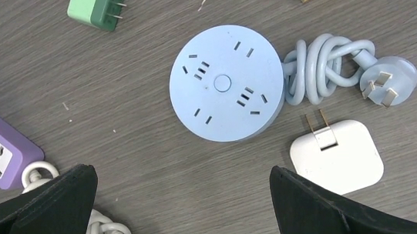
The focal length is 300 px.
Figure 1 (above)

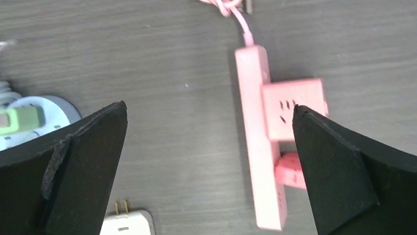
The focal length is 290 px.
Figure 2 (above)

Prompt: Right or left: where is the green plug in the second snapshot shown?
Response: Left

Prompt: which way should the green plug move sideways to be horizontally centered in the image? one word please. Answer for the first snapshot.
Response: Right

